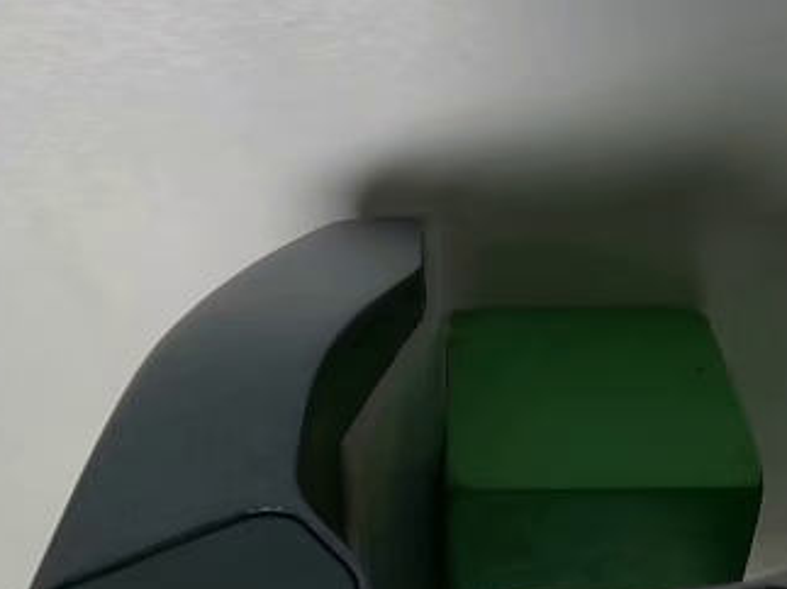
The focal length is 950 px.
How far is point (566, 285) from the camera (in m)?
0.14
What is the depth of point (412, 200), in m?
0.13
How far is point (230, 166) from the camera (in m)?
0.13
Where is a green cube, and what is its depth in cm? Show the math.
Location: (600, 451)
Endpoints: (446, 457), (753, 449)
Span in the image = √((753 - 446)² + (457 - 449)²) = 307 px
True span ≈ 3.6 cm
Depth = focal length · true span / span in the image = 950 · 3.6 / 307 = 11.1 cm
